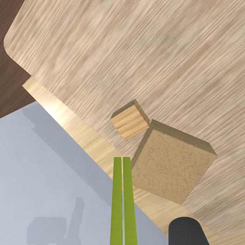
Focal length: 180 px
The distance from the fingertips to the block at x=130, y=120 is ninety-five millimetres.
